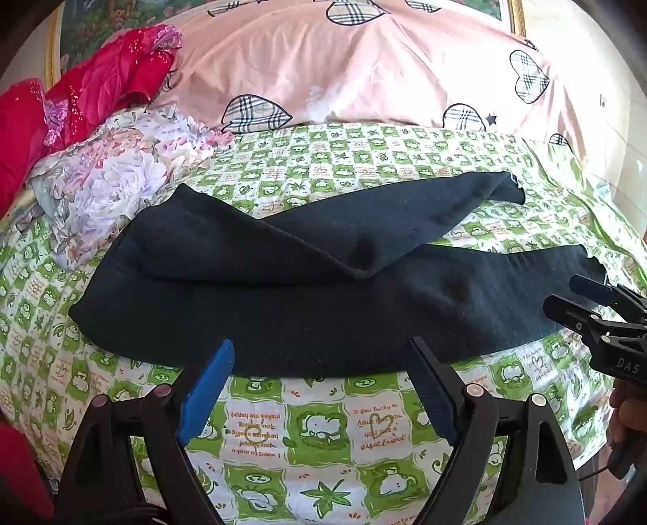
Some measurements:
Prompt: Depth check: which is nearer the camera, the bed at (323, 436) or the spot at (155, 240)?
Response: The bed at (323, 436).

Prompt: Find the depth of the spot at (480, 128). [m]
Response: 0.53m.

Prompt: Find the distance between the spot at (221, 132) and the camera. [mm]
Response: 539mm.

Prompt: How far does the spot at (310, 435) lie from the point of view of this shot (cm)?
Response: 14cm.

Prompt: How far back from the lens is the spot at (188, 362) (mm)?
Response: 177mm.

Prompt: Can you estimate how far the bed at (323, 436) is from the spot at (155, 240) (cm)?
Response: 25cm.

